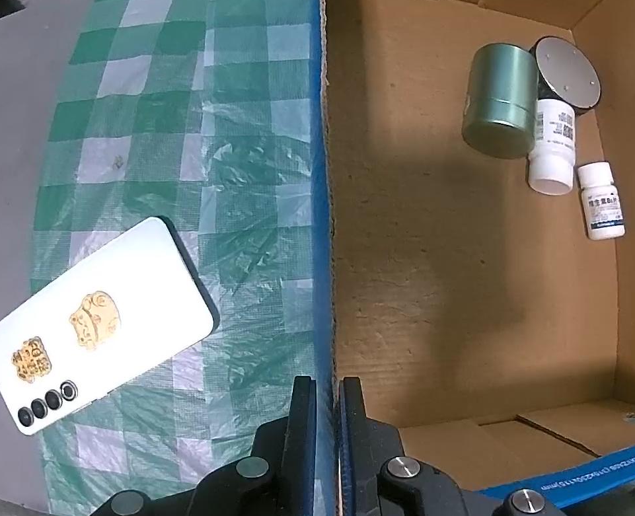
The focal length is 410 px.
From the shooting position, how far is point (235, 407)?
21.3 cm

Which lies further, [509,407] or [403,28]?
[403,28]

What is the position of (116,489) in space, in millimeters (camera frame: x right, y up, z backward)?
(-127, -143, -201)

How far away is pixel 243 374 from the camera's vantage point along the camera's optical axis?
8.50 inches

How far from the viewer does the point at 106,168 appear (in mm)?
222

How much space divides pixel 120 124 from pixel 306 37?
132 millimetres

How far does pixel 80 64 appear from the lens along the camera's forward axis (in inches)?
8.96

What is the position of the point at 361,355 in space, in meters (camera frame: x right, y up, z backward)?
(0.024, -0.054, -0.220)

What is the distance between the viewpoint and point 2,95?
0.221m

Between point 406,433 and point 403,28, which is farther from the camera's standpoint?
point 403,28

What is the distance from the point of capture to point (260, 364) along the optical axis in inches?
8.55

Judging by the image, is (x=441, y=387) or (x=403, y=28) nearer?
(x=441, y=387)

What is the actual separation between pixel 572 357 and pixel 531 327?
0.141ft

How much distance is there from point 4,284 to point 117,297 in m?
0.094

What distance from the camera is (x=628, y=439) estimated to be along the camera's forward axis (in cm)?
15.4

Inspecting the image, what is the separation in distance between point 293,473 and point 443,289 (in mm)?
170

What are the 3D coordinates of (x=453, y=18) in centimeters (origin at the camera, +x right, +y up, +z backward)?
(9.8, 17.7, -24.7)

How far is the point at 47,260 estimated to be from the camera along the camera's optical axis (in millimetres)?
213

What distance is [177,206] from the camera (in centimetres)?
22.2

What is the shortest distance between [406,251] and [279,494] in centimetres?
17.3

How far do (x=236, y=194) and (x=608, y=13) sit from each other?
0.991 feet
